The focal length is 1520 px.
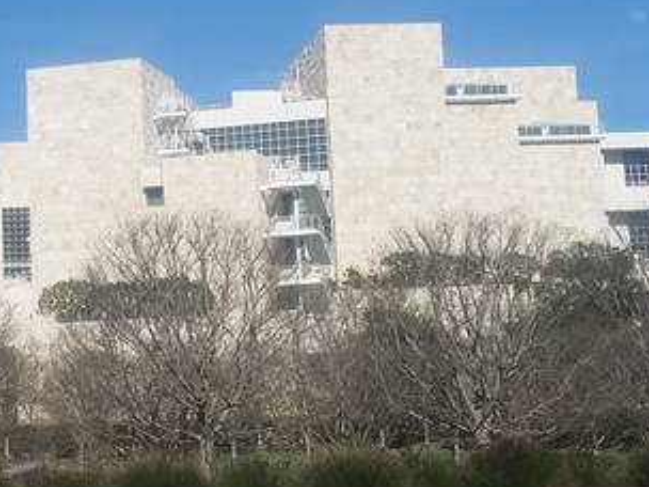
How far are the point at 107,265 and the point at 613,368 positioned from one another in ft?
53.3

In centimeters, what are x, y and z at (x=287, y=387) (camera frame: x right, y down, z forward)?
(-84, 321, 3404)

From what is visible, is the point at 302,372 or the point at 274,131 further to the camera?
the point at 274,131

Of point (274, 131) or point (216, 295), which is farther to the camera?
point (274, 131)

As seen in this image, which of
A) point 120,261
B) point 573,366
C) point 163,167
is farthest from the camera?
point 163,167

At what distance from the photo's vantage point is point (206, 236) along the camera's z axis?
38.9 m

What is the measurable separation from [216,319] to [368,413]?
398 cm

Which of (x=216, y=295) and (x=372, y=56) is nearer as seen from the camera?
(x=216, y=295)

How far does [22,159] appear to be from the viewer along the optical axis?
64.2 metres

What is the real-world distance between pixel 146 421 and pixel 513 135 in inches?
1061

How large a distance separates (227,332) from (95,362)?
9.91ft

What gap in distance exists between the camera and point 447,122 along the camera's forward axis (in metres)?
56.5

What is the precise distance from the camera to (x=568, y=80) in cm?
7184

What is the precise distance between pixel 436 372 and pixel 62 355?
880cm

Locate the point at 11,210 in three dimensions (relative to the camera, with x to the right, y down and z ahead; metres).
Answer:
(-13.38, -1.40, 64.22)

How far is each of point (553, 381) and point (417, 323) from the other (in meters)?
3.27

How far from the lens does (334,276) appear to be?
55.6 meters

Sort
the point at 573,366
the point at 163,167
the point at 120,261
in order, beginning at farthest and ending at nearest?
the point at 163,167 → the point at 120,261 → the point at 573,366

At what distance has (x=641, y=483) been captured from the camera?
2106 cm

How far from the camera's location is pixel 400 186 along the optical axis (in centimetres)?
5594

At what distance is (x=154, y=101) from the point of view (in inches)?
2384

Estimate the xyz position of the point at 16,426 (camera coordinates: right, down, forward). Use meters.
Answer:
(-7.24, 4.29, 35.41)

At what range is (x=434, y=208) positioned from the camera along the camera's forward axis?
55394 mm
